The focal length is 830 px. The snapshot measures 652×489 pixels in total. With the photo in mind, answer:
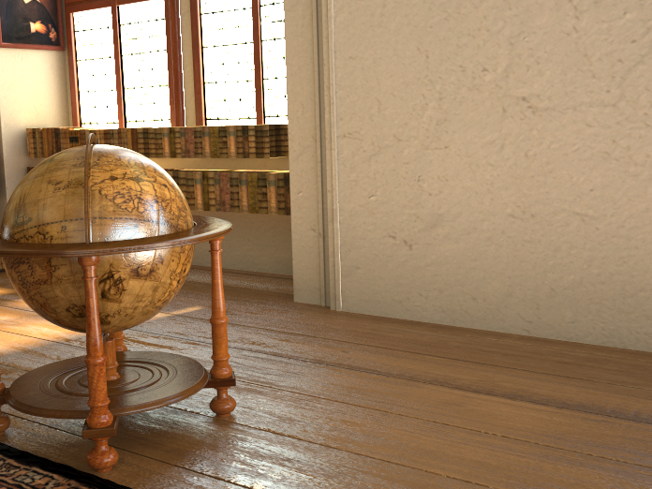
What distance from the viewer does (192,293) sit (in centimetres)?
720

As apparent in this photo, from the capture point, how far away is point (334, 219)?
20.7 feet

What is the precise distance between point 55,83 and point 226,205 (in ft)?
10.5

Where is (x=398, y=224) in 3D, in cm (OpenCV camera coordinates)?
(52, -15, 602)

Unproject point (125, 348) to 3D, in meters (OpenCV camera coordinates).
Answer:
(-1.12, 0.58, 4.62)

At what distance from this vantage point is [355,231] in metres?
6.24

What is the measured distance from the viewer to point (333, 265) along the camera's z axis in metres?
6.40

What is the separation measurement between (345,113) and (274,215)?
2032 mm

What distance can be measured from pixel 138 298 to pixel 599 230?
2.96 m

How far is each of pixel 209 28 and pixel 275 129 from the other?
1493 mm

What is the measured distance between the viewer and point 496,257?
5.62m

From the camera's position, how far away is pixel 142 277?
3676mm

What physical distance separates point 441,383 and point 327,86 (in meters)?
2.58

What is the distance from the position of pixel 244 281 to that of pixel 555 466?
4.54 metres

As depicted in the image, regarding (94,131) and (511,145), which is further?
(94,131)

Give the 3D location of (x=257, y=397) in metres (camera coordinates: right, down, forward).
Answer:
(-0.37, 0.83, 4.49)

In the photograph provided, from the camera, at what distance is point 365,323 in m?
6.01

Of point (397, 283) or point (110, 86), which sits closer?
point (397, 283)

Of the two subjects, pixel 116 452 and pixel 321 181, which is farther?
pixel 321 181

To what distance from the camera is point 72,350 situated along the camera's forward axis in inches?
216

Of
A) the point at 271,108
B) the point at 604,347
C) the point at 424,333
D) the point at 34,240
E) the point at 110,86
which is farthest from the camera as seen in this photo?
the point at 110,86

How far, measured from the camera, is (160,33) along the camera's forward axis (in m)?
8.44

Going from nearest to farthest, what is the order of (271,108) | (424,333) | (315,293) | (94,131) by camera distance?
(424,333), (315,293), (271,108), (94,131)
